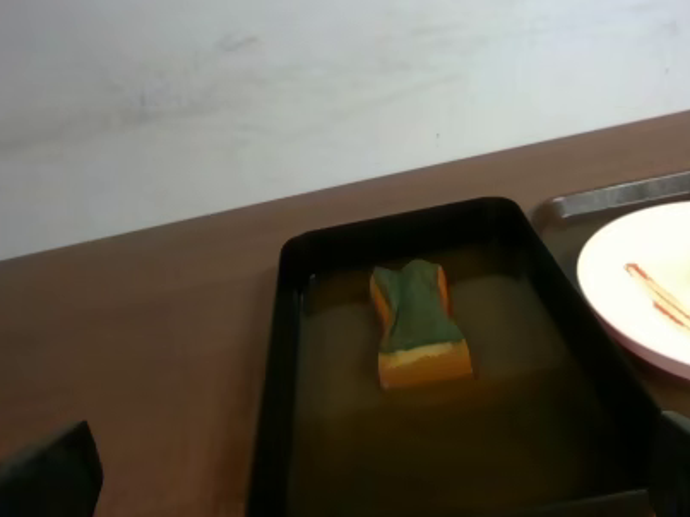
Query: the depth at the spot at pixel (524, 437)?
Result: 28.8 centimetres
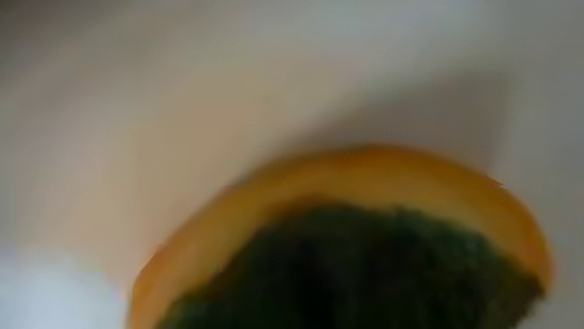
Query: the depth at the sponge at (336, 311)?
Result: 7.7 centimetres
